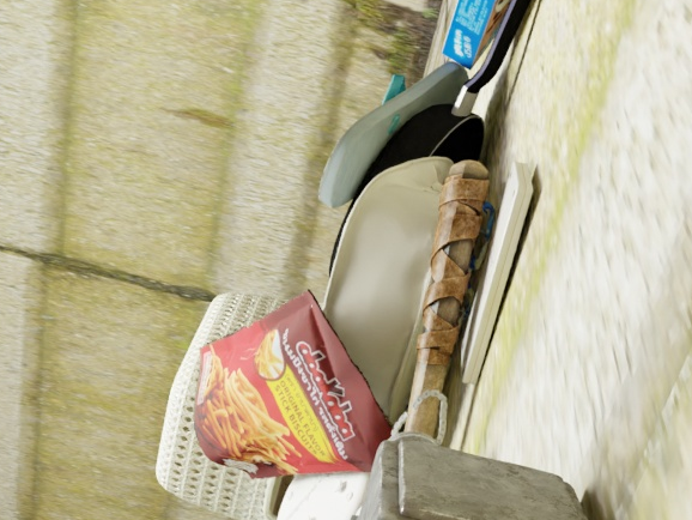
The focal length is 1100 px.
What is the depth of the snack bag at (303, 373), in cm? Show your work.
Edges: (193, 420), (387, 420)
Actual size ~ 14.7 cm
Size in pixels = 387 - 193 = 194 px
Distance from the camera = focal length * actual size / size in pixels = 1100 * 14.7 / 194 = 83.4 cm
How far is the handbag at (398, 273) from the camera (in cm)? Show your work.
Edges: (476, 162), (387, 419)
Actual size ~ 21.3 cm
Size in pixels = sqrt((476 - 387)**2 + (419 - 162)**2) = 272 px
Distance from the camera = focal length * actual size / size in pixels = 1100 * 21.3 / 272 = 86.1 cm
